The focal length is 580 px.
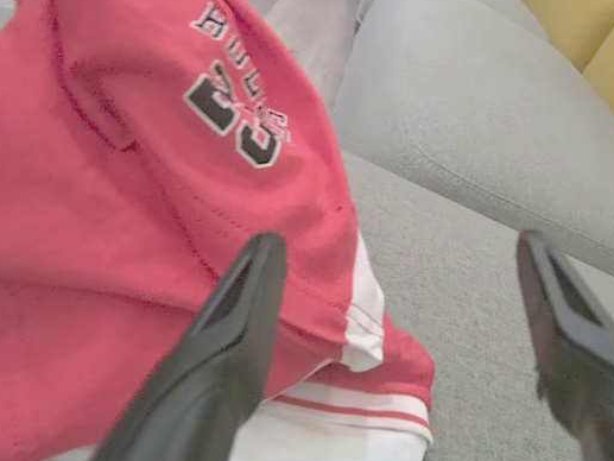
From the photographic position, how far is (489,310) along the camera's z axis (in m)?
0.332

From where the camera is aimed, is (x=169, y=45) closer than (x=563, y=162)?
Yes

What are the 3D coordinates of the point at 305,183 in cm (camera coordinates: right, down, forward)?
(0.0, -1.7, 20.8)

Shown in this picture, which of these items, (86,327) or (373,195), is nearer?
(86,327)

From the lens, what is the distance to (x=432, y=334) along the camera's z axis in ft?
0.970

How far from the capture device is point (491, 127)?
26.73 inches

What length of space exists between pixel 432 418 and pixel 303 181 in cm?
12.3

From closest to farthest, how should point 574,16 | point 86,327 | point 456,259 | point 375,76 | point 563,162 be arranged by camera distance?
1. point 86,327
2. point 456,259
3. point 563,162
4. point 375,76
5. point 574,16

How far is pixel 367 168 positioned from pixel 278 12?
1.504 meters

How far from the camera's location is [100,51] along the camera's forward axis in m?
0.176

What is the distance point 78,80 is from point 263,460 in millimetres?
133

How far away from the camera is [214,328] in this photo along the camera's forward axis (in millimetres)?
81

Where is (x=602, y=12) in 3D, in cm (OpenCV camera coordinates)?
(84.3, -62.7, 152.8)

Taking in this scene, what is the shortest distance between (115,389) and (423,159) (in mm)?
488

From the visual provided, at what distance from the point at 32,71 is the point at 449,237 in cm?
28.4

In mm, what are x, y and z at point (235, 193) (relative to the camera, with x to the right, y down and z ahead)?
(-22, -12, 189)

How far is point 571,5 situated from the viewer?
1.733m

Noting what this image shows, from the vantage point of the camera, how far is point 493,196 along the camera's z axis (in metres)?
0.605

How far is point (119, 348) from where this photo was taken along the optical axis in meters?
0.175

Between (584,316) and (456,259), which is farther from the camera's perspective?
(456,259)

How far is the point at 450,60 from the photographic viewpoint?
0.849 meters

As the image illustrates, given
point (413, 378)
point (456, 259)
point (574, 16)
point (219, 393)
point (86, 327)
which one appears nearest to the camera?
point (219, 393)
